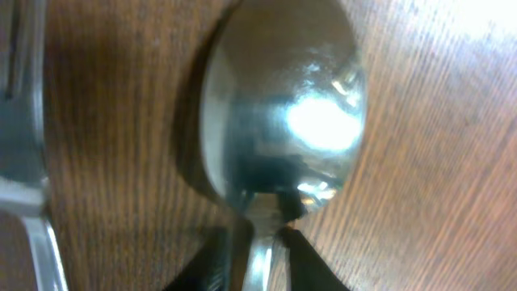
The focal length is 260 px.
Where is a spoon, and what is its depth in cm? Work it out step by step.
Position in the image: (284, 101)
Endpoints: (201, 145), (359, 145)
Size in pixels = 359 - 201 = 158 px
True size ≈ 4.5 cm
Depth = focal length × true size / size in pixels = 260 × 4.5 / 158 = 7.4 cm
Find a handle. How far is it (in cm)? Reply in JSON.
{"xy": [261, 250], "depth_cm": 9.5}
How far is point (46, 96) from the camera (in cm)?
7.4
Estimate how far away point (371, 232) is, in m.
0.10
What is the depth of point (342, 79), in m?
0.07
